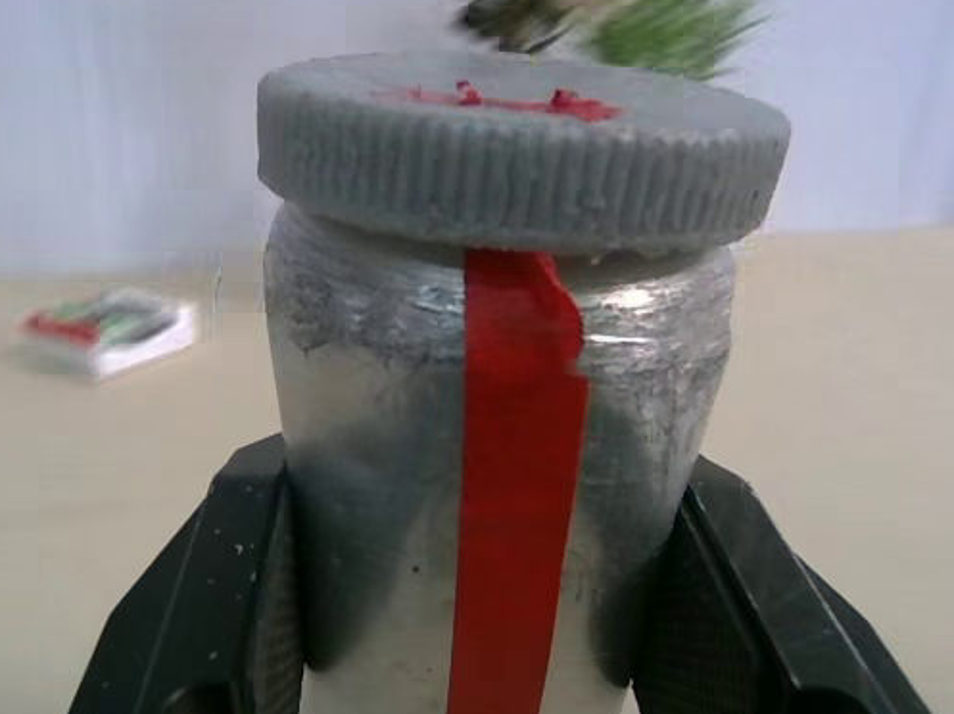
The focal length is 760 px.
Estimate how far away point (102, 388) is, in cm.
34.3
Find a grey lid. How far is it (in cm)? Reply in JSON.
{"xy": [678, 173], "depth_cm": 5.7}
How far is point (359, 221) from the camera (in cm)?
6.0
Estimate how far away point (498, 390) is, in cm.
6.0
